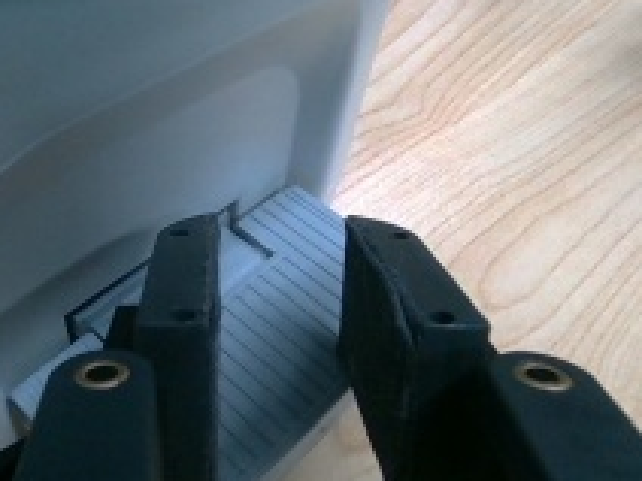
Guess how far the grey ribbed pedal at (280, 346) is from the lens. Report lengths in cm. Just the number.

9.9

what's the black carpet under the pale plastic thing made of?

There's no black carpet there, it's a light surface with a wood-grain pattern.

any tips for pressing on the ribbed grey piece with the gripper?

Press down slowly with the fingertips and stop if it resists, so you don't crack the plastic or shove the whole unit.

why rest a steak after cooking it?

Resting lets the juices settle back into the meat so less runs out when you cut it.

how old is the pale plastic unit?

Can't tell from a photo.

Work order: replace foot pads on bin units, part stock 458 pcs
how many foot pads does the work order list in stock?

It lists 458 pcs in stock.

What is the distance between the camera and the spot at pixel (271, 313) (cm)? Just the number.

10.1

